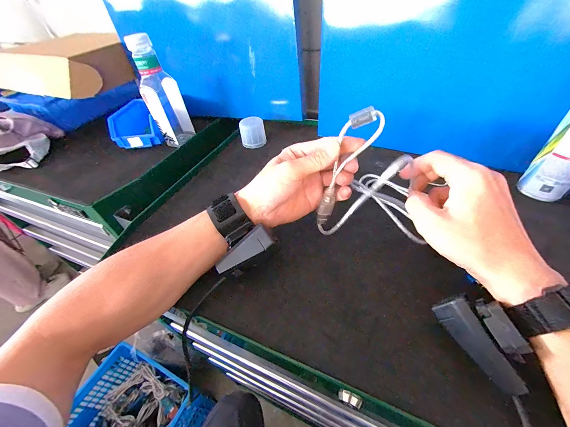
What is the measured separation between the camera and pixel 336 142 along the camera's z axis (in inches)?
9.81

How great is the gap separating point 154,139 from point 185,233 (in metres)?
0.387

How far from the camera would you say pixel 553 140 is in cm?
29.9

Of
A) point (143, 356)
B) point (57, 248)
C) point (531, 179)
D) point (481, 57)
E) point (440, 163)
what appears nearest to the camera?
point (440, 163)

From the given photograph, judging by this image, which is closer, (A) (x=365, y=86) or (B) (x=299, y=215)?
(B) (x=299, y=215)

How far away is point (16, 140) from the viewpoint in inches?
21.44

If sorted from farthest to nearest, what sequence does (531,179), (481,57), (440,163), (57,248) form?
1. (57,248)
2. (481,57)
3. (531,179)
4. (440,163)

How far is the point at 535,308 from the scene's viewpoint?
0.167m

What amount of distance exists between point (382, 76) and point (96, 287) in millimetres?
542

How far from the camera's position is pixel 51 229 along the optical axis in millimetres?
867

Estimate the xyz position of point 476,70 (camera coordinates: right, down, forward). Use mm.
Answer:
(325, -243, 406)

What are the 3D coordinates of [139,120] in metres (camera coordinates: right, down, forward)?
(-0.369, -0.236, 0.608)

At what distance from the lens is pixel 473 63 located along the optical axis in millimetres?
406

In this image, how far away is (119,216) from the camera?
443 mm

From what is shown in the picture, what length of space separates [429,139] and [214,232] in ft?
1.495

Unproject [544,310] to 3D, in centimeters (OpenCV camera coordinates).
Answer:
(17.8, 6.7, 16.4)

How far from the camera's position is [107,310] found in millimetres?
225

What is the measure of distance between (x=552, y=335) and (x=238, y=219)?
264 millimetres

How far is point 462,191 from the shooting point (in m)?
0.209

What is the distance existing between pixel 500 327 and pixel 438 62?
17.55 inches

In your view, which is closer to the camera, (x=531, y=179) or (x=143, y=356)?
(x=531, y=179)

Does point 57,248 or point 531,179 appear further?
point 57,248

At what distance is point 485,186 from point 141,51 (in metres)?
0.557
